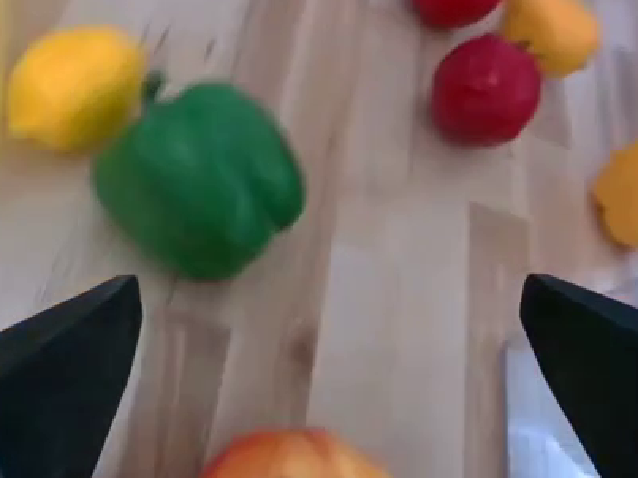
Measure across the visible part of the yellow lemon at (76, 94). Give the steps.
Physical size ≈ 5.4 cm
Edges: (76, 29), (76, 149)
Size in pixels = 149 − 29 = 120 px
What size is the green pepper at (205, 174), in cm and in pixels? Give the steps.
Physical size ≈ 7.9 cm
Edges: (152, 257), (253, 100)
Size in pixels = √((253 − 152)² + (257 − 100)²) = 187 px
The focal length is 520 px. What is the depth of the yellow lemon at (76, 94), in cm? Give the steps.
Distance from the camera = focal length × physical size / size in pixels = 520 × 5.4 / 120 = 23.4 cm
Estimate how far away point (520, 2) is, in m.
0.37
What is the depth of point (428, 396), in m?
0.27
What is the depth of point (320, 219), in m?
0.28
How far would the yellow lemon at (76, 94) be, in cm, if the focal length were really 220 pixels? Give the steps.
Distance from the camera = focal length × physical size / size in pixels = 220 × 5.4 / 120 = 9.9 cm
